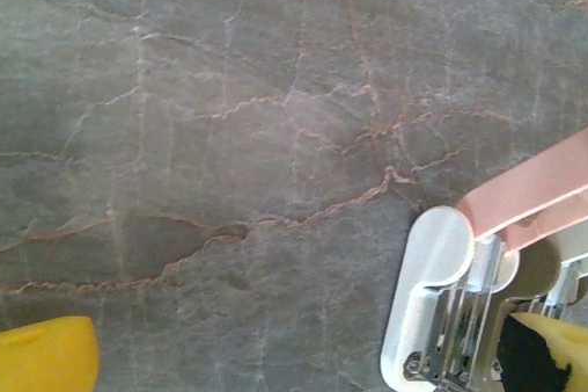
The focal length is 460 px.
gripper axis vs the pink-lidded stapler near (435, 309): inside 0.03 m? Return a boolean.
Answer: false
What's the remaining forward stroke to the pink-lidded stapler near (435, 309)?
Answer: For the fingertips to be even with the pink-lidded stapler near (435, 309), the arm must advance 4.8 cm.
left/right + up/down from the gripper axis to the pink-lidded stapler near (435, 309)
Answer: The alignment correction needed for the pink-lidded stapler near (435, 309) in the tool frame is 4.7 cm right and 3.6 cm down.
